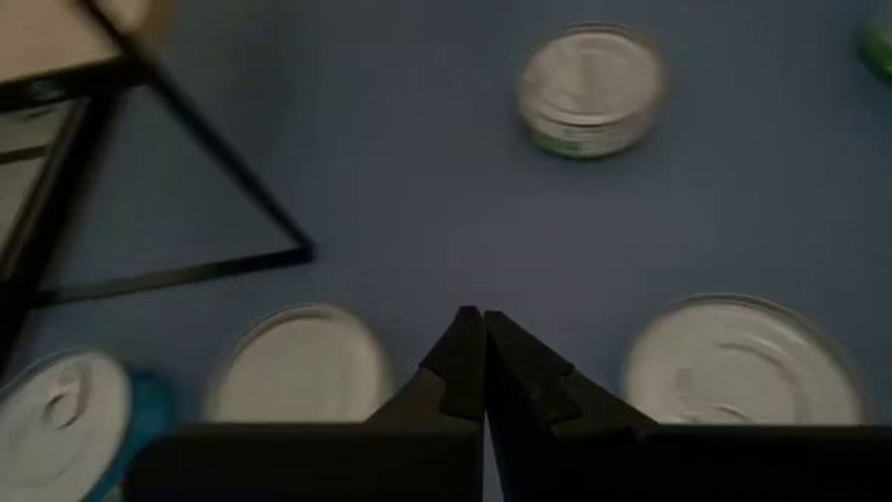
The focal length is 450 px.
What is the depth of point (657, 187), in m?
0.255
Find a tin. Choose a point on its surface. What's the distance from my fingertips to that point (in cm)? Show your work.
Where the fingertips would meet: pixel (490, 334), depth ≈ 11.0 cm
Tin: pixel (300, 368), depth ≈ 20.9 cm
Forward = object depth - fingertip depth = 20.9 - 11.0 = 9.9 cm
Right of the fingertips ≈ -7.9 cm
Down from the fingertips ≈ 3.4 cm
Total distance = √(forward² + right² + down²) = √(9.9² + (-7.9)² + 3.4²) = 13.1 cm
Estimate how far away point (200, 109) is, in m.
0.359
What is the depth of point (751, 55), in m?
0.287
